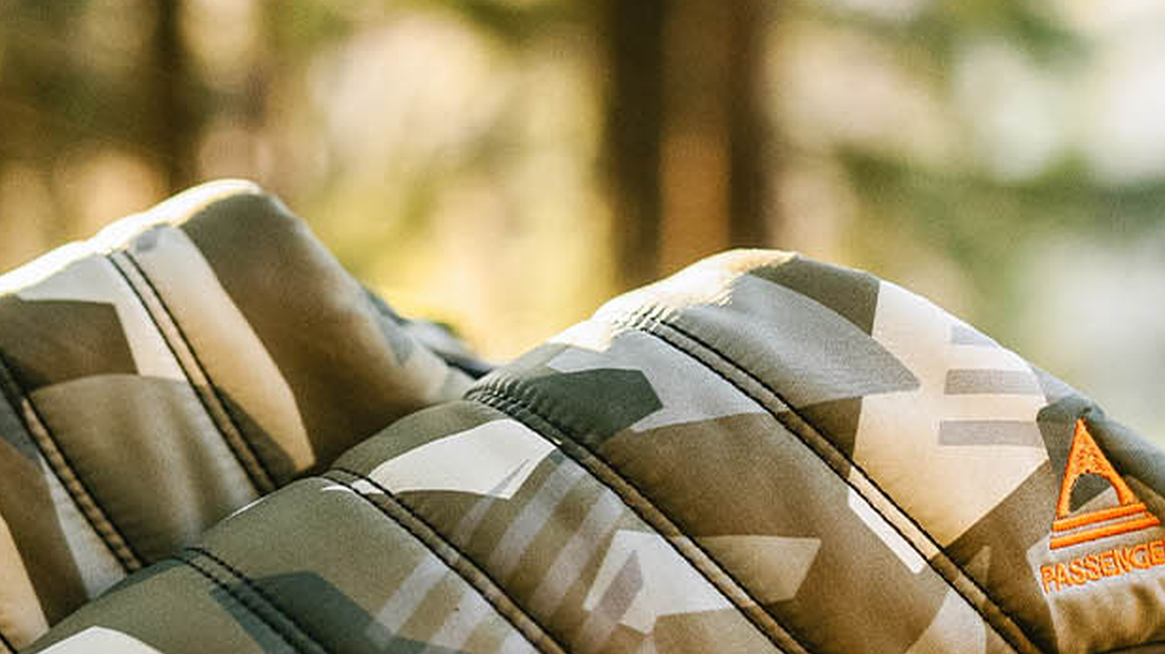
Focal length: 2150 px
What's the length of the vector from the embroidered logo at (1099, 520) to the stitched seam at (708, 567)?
Roughly 3.2 inches.
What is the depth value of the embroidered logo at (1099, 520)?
Roughly 15.7 inches.
